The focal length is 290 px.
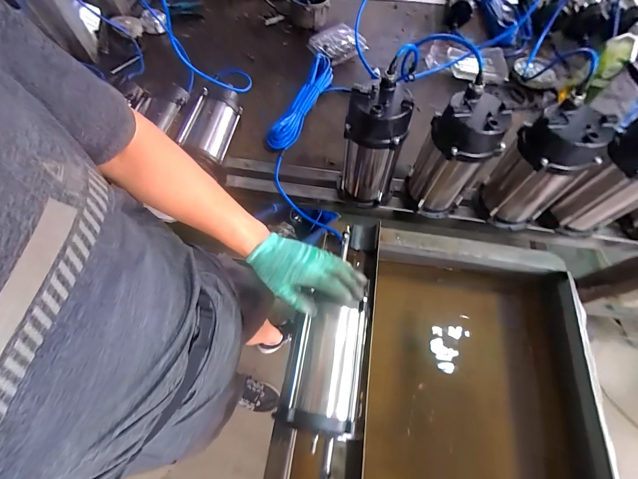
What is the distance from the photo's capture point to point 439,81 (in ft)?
3.047

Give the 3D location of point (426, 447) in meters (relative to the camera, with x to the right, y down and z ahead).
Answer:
(0.251, 0.484, 0.665)

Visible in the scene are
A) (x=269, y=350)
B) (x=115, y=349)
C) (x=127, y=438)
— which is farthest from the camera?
(x=269, y=350)

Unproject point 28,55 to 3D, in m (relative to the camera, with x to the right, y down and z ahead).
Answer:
(-0.228, -0.145, 0.224)

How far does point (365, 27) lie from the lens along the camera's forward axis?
101.8 cm

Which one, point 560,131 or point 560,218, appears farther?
point 560,218

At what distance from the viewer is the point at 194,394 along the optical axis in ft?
1.269

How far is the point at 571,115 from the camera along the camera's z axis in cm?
49.1

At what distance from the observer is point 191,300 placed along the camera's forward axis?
0.369 m

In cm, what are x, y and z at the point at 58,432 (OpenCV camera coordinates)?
(-19.0, 14.0, 20.8)

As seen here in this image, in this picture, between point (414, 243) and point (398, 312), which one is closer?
point (414, 243)

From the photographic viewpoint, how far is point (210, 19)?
1.090m

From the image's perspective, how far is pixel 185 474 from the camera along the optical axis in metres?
1.094

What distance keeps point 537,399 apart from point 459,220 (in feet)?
1.440

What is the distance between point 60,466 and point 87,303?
12.2 cm

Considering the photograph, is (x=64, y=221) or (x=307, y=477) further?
(x=307, y=477)

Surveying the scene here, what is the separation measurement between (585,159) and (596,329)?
121.7 cm

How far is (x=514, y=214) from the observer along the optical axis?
0.641 meters

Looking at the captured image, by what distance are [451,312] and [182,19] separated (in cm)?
137.5

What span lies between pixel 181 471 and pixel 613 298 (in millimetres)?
1662

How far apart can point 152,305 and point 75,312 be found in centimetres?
8.9

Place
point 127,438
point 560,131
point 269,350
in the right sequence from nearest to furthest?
point 127,438
point 560,131
point 269,350

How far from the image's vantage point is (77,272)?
0.669 feet
